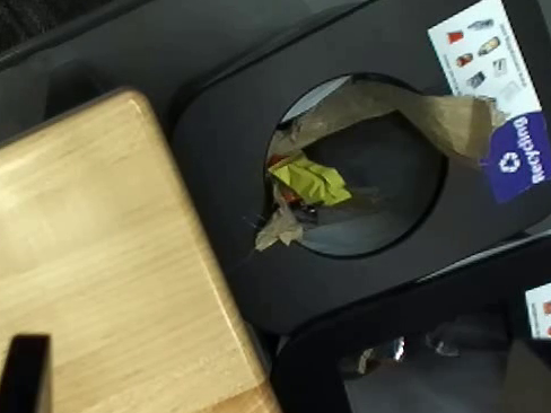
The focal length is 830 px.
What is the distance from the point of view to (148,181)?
395 millimetres

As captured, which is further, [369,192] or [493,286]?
[369,192]

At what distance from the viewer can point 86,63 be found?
1.433 metres

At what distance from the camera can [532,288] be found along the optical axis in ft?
3.350

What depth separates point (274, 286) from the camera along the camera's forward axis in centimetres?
95.7

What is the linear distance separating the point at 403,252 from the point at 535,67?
242mm

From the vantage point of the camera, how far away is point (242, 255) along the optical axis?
94.2 cm

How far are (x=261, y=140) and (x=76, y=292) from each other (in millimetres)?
553

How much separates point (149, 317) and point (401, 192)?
679mm

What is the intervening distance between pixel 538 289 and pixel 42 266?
75.7cm

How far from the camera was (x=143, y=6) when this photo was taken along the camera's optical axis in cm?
144.2

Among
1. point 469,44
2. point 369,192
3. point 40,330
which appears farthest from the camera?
point 369,192

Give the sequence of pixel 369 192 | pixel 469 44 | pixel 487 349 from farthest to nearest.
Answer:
pixel 487 349, pixel 369 192, pixel 469 44

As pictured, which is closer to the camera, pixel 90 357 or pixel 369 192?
pixel 90 357

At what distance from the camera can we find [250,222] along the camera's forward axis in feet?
3.084

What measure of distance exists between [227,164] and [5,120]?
66.1 cm

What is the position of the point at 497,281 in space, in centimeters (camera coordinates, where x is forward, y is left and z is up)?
(100.8, -25.0, -8.9)

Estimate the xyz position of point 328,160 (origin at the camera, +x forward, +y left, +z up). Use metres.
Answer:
(1.134, -0.065, 0.059)

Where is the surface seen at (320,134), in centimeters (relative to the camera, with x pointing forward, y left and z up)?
(105.6, -5.1, 8.7)

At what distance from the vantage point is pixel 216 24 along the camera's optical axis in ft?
4.823

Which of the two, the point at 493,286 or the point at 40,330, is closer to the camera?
the point at 40,330

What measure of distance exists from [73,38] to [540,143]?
0.816 meters

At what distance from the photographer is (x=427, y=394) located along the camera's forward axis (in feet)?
3.906
